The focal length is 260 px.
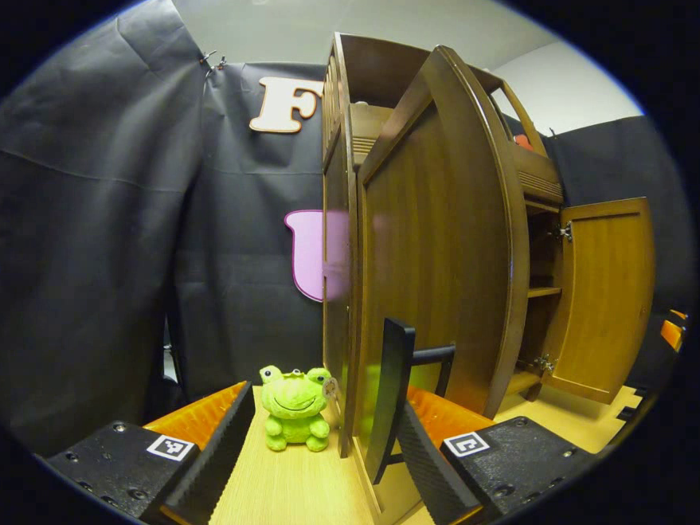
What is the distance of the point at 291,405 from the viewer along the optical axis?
393 mm

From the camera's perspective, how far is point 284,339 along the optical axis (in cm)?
72.2

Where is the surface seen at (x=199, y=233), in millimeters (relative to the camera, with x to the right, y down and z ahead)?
(-385, -88, 572)

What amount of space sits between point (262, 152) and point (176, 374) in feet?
2.567

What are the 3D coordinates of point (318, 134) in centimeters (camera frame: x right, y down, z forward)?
(-8.9, -49.0, 75.3)

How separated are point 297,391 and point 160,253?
0.393 m

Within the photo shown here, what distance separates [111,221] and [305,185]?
22.39 inches

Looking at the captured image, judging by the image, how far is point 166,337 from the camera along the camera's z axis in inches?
19.31

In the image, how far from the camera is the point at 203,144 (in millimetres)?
579

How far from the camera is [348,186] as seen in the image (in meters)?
0.364

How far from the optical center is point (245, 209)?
68.2 cm

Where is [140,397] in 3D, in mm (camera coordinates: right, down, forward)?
(-384, 291, 291)

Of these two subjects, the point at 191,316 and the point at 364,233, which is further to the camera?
the point at 191,316

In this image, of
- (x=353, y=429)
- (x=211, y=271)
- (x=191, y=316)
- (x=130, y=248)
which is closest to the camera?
(x=130, y=248)

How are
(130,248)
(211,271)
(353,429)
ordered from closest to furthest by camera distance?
1. (130,248)
2. (353,429)
3. (211,271)

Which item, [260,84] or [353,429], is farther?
[260,84]

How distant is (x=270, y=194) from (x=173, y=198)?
328 millimetres

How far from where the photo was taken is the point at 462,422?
8.4 centimetres

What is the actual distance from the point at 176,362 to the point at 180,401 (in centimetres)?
14.2

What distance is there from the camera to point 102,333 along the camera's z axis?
0.739 feet

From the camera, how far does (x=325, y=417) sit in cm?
48.8

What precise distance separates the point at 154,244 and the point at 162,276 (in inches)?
2.75

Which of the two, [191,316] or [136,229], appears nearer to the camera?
[136,229]
